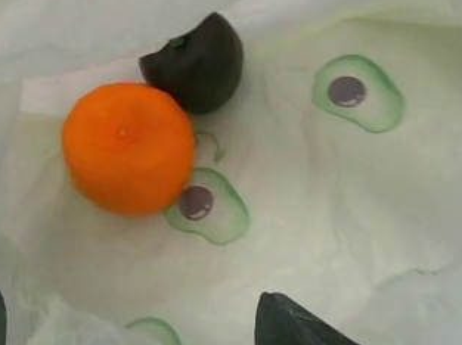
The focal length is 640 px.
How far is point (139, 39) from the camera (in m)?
0.28
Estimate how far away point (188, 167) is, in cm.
37.6
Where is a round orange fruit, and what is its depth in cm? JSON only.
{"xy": [127, 148], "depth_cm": 35.7}
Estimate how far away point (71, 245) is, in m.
0.41
